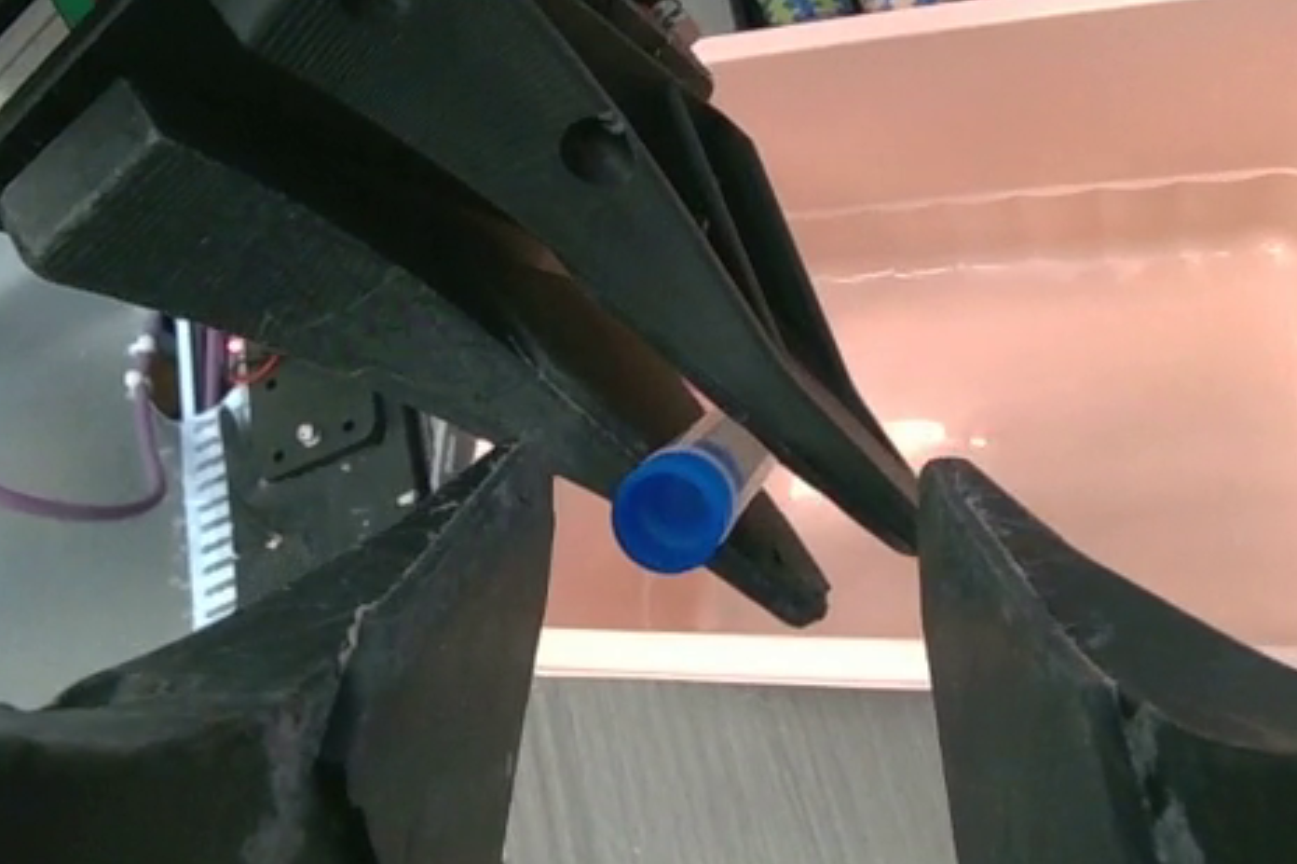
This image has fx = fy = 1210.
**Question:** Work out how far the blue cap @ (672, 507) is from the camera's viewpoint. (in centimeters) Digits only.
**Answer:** 13.6

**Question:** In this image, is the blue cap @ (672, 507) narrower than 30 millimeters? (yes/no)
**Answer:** yes

